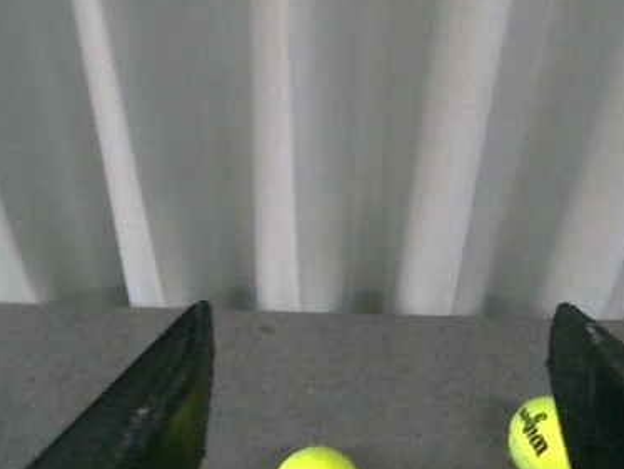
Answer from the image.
Of the pair the surface at 307,443 and the surface at 618,319, the one farther out is the surface at 618,319.
Looking at the surface at 277,302 and the surface at 105,107, the camera sits closer to the surface at 105,107.
The surface at 2,52 sits 55.2 centimetres from the camera.
Measured from the camera, the surface at 55,454 is 7.1 centimetres away.
